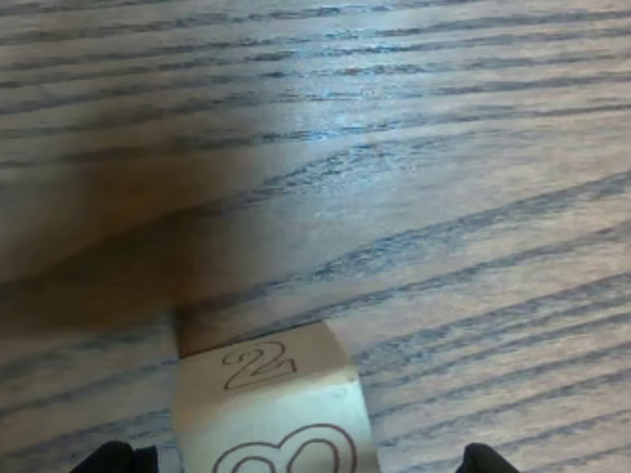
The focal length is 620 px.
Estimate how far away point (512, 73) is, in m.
0.122
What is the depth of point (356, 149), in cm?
12.1
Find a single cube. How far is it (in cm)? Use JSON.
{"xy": [280, 458], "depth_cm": 9.8}
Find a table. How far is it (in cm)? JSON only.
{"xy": [531, 164], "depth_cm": 12.5}
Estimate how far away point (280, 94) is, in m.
0.118
